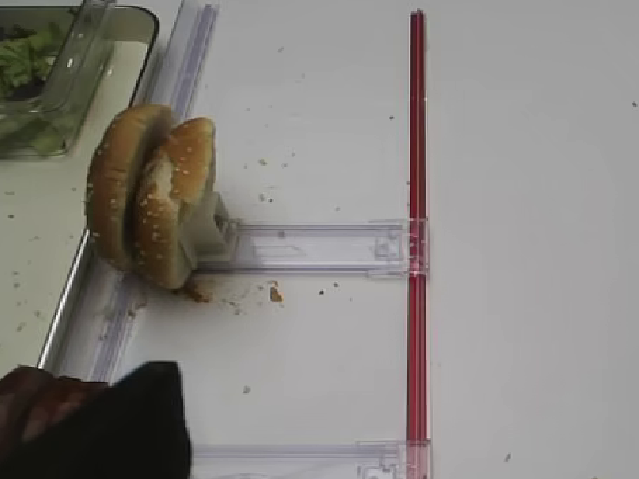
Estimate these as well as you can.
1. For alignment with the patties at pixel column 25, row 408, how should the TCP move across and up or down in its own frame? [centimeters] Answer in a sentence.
It's 16 centimetres left and 9 centimetres down.
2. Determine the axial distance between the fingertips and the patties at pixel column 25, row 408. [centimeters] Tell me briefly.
Roughly 13 centimetres ahead of the tips.
